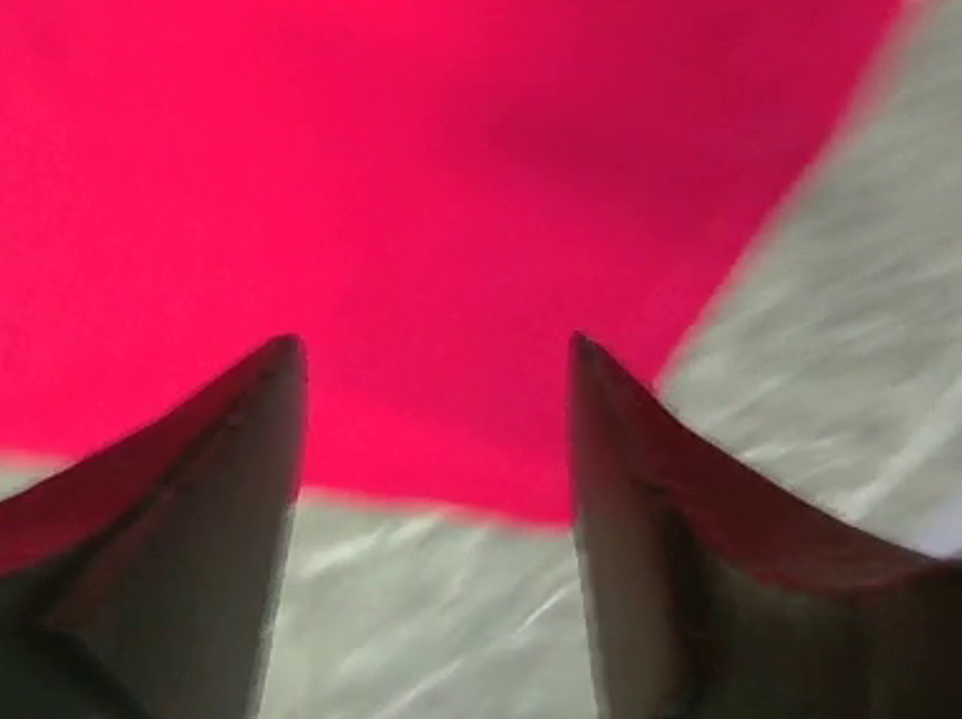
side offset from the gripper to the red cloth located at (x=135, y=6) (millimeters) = left: 61
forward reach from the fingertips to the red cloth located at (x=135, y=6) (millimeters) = 79
